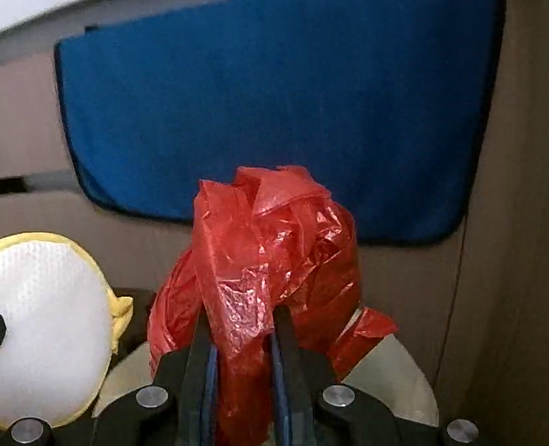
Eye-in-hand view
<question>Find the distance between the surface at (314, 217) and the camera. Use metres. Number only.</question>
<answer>0.149</answer>
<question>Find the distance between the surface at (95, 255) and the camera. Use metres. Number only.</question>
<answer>0.426</answer>
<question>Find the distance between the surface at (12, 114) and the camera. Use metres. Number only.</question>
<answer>0.354</answer>
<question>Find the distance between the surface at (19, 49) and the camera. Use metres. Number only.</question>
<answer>0.321</answer>
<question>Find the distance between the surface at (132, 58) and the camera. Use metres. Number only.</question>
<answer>0.302</answer>
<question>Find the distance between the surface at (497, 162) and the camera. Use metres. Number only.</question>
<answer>0.299</answer>
